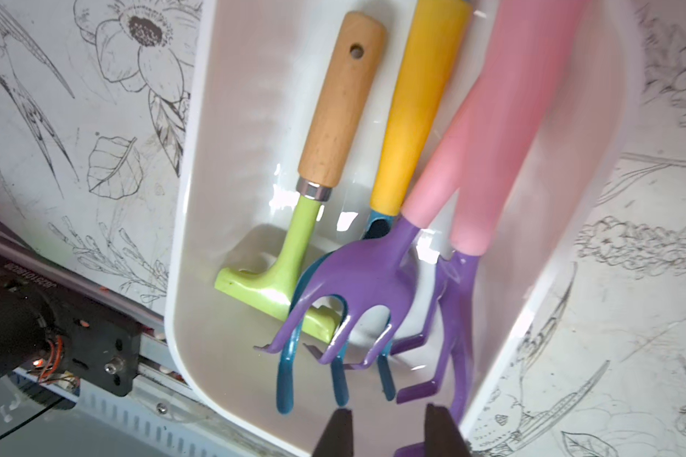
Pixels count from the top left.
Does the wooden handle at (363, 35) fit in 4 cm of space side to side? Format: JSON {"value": true}
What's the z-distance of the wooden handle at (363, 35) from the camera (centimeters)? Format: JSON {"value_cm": 17.6}
